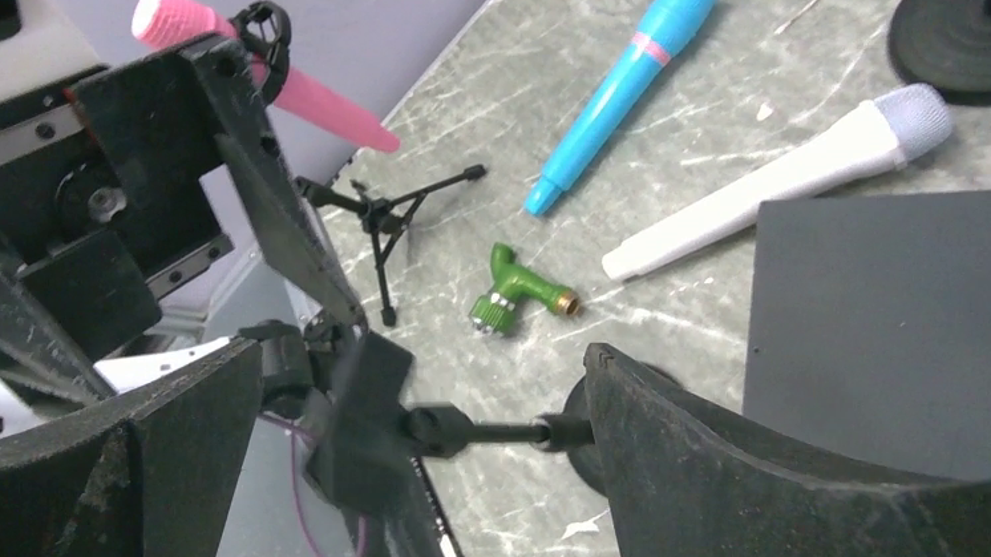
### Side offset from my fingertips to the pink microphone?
17.0 centimeters left or so.

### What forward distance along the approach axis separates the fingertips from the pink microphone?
Close to 28.5 centimeters.

